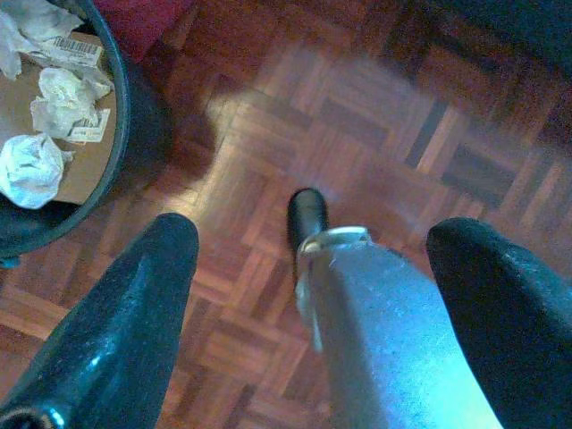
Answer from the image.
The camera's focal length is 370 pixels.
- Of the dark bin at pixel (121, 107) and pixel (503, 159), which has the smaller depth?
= dark bin at pixel (121, 107)
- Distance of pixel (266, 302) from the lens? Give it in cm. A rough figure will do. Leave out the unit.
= 66
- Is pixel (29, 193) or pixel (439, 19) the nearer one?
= pixel (29, 193)
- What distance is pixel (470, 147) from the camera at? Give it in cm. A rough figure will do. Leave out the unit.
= 63
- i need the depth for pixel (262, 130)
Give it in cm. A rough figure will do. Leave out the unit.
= 62
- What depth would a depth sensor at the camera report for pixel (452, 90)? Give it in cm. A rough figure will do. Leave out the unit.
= 61
